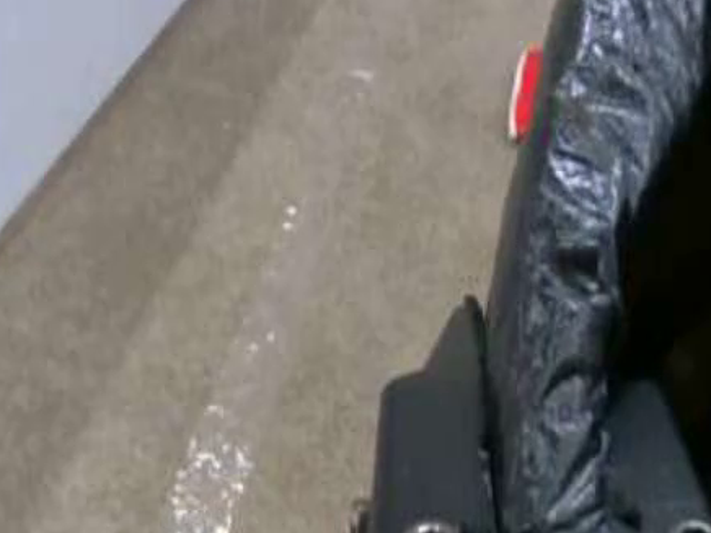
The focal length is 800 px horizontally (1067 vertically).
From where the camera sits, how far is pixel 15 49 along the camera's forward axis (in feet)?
2.260

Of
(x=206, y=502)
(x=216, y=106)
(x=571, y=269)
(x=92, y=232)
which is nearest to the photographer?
(x=571, y=269)

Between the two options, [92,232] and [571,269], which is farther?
[92,232]

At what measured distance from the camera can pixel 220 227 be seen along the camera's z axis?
75.1 centimetres

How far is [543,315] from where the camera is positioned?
3.93 inches

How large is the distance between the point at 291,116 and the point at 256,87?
0.058 m

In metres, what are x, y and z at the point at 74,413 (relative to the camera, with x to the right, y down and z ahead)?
(-0.204, 0.083, 0.601)

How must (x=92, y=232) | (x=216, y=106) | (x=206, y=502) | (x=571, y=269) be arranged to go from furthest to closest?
(x=216, y=106) > (x=92, y=232) > (x=206, y=502) > (x=571, y=269)

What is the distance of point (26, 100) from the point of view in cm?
70.9

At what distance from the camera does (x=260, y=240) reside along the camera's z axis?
0.741m

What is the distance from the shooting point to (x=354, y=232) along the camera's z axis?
0.755m

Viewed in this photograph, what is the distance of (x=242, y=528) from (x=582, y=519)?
1.574 feet

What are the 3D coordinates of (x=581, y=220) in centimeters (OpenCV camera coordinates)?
(3.0, -0.4, 10.3)

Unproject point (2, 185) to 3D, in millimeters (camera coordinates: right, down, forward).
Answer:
(-286, -48, 689)

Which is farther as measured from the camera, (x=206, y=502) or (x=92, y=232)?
(x=92, y=232)

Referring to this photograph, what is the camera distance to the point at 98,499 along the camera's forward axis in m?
0.554

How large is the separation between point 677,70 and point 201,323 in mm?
585

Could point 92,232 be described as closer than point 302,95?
Yes

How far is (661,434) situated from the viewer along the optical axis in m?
0.105

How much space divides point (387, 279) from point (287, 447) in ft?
0.572

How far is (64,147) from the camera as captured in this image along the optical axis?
0.767 m

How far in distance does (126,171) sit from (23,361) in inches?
8.02

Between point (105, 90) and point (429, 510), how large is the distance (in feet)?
2.579
